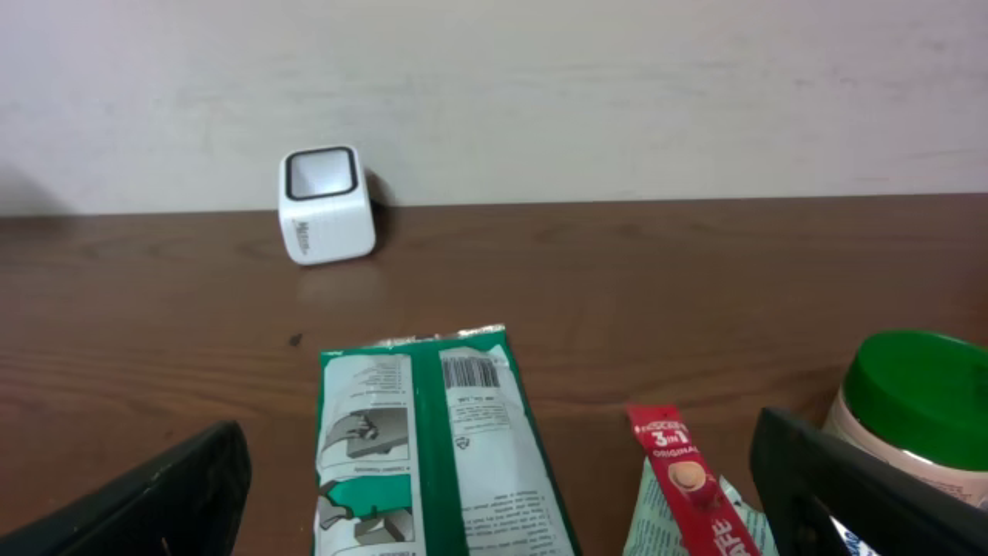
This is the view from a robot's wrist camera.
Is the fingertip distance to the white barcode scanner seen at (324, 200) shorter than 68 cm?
Yes.

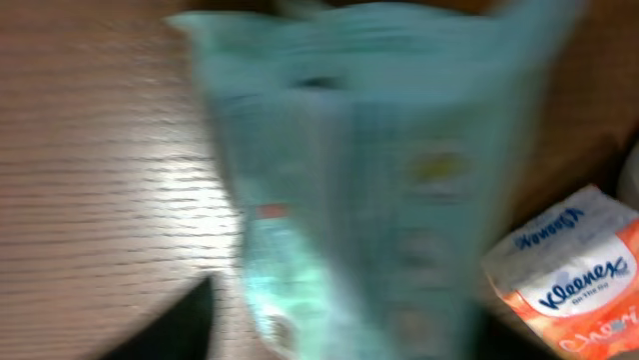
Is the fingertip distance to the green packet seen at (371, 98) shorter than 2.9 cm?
No.

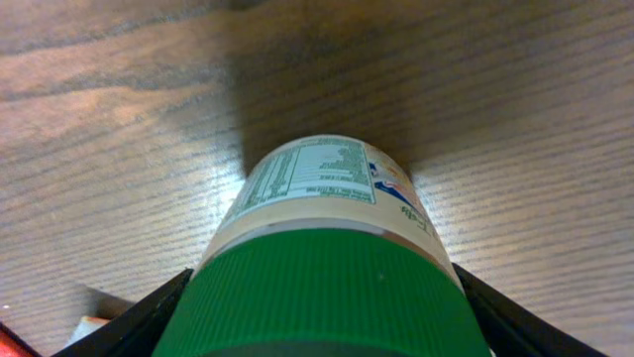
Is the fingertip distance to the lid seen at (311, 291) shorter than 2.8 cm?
No.

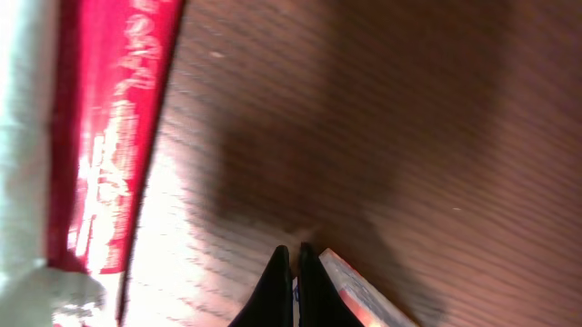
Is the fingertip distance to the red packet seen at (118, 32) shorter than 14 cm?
Yes.

